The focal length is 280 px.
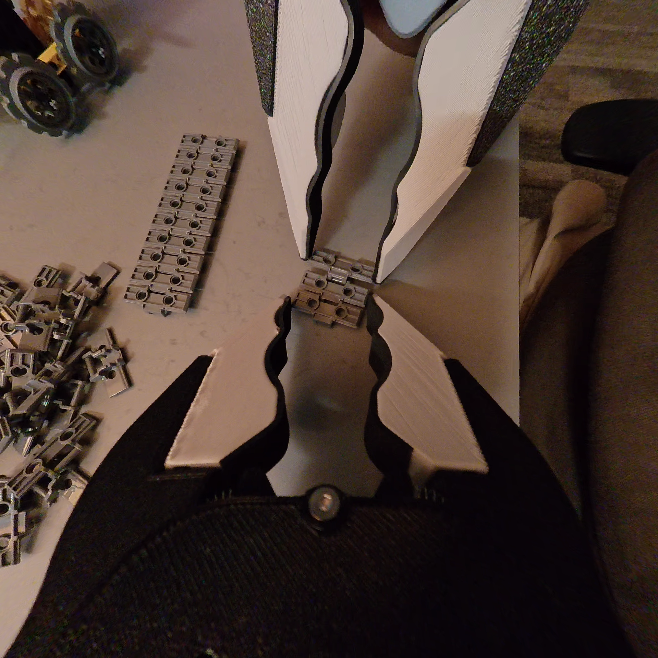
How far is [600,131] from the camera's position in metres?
0.29

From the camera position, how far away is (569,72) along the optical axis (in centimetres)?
113.8

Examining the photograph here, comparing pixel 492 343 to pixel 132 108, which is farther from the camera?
pixel 132 108

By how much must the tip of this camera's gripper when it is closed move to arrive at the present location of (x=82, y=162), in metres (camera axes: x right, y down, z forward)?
(-0.168, -0.098, 0.035)

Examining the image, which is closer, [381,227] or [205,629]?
[205,629]

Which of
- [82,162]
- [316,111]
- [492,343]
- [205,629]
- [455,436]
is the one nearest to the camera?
[205,629]

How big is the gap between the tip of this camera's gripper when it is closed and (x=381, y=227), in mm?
60

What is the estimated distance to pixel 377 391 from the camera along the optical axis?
0.268 ft

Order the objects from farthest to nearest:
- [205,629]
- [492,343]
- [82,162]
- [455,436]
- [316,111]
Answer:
[82,162] → [492,343] → [316,111] → [455,436] → [205,629]

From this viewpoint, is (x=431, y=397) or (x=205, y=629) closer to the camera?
(x=205, y=629)

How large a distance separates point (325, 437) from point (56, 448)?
131 mm

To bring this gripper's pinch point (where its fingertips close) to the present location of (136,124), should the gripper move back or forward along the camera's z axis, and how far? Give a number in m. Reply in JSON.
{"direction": "forward", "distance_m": 0.042}

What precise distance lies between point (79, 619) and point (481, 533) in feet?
0.21

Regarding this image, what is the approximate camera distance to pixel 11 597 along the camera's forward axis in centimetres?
12.7

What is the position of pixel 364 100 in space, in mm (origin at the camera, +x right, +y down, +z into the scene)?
(25, -160, 193)

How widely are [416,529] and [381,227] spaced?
0.16 metres

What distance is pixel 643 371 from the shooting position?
5.03 inches

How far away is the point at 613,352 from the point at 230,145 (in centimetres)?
24.9

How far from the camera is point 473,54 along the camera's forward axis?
0.08 meters

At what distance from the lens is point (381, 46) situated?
205mm

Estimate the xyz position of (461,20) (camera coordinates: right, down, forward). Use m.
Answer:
(0.038, -0.088, 0.079)

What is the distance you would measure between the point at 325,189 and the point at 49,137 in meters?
0.20

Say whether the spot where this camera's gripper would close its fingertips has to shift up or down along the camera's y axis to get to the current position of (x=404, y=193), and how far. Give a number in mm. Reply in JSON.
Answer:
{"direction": "up", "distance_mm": 40}

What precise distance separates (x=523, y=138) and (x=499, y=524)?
146.6 cm

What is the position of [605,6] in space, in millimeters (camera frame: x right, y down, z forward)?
(1224, -1428, 1221)

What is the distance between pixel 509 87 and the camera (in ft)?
0.28

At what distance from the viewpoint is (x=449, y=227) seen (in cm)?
16.7
